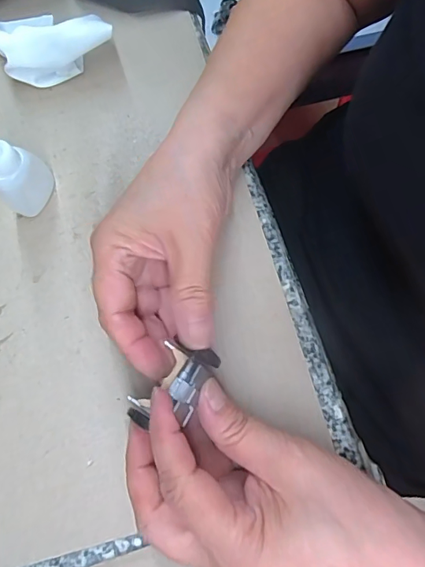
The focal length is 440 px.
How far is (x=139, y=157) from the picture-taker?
294 mm

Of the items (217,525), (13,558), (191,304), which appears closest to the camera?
(217,525)

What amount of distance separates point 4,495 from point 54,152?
20.9 cm

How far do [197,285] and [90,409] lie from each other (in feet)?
0.349

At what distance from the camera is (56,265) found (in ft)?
0.914

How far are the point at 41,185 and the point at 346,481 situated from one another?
22.6 centimetres

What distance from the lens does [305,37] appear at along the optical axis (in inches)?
10.66

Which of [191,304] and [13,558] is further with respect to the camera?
[13,558]

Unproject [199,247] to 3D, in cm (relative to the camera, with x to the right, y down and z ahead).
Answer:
(-0.7, -2.0, 21.7)

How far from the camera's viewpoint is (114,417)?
264mm

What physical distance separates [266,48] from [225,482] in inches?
9.79

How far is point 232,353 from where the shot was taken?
0.272 m

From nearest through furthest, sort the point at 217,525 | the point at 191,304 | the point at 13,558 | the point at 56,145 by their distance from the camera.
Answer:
the point at 217,525 → the point at 191,304 → the point at 13,558 → the point at 56,145

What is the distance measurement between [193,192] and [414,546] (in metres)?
0.178

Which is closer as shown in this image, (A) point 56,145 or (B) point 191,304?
(B) point 191,304

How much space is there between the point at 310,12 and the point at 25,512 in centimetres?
34.0

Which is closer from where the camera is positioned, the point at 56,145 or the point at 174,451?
the point at 174,451

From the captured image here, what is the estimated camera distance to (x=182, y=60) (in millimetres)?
311

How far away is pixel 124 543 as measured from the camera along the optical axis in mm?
254

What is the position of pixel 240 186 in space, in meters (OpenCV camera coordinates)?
(0.018, -0.068, 0.292)

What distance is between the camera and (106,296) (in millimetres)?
224

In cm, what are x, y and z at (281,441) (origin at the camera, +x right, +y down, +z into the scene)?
(3.0, 6.9, 21.8)

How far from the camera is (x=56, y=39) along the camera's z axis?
0.267 meters
